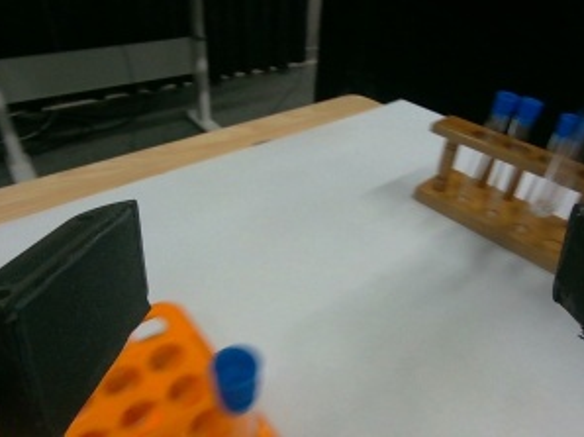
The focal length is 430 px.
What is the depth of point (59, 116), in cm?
192.9
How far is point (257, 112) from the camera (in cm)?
209.9
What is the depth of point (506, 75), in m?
1.035
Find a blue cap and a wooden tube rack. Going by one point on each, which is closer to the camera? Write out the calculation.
Blue cap: pixel (232, 363), depth ≈ 13.9 cm
Wooden tube rack: pixel (528, 234), depth ≈ 38.1 cm
Depths: 13.9 < 38.1
Answer: blue cap
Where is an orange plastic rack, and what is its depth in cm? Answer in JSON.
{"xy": [151, 400], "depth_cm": 19.8}
